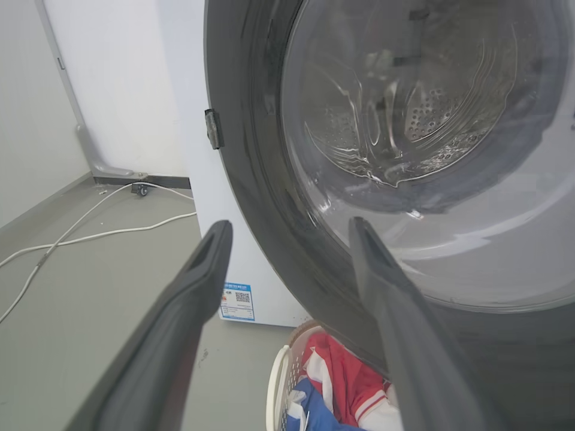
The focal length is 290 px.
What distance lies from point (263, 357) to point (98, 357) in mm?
339

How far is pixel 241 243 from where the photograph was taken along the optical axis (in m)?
0.495

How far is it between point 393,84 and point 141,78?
2.976 feet

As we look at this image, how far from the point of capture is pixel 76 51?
3.088 ft

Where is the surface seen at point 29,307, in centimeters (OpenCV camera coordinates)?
(-62.7, 22.4, 72.7)

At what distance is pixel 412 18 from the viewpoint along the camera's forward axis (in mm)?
306

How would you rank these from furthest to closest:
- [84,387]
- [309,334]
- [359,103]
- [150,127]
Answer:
[150,127]
[84,387]
[309,334]
[359,103]

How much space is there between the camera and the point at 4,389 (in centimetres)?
56.1

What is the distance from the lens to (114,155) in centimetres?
115.1

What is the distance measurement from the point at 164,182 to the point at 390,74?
1043mm

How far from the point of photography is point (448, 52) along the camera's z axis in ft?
1.063

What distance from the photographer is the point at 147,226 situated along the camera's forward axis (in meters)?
0.982

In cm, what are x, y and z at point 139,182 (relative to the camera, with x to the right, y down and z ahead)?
(-57.2, -12.9, 116.1)

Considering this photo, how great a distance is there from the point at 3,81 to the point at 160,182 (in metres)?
0.540

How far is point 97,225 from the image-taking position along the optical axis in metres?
0.998

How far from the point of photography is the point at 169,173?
116.1 cm

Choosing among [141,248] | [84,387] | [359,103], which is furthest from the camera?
[141,248]

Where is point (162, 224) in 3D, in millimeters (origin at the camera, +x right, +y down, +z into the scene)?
(-412, 31, 991)

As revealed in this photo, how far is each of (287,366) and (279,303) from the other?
146 mm

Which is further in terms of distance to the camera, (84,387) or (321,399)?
(84,387)

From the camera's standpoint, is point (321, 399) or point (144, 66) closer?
point (321, 399)

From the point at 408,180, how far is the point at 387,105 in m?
0.115

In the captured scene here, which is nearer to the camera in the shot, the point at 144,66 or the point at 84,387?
the point at 84,387
